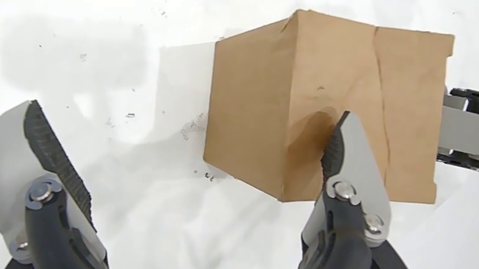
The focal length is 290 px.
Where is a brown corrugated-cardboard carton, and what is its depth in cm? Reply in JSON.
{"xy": [284, 81], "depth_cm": 11.8}
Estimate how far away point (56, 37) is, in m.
0.150
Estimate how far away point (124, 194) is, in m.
0.168
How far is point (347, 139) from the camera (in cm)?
10.3
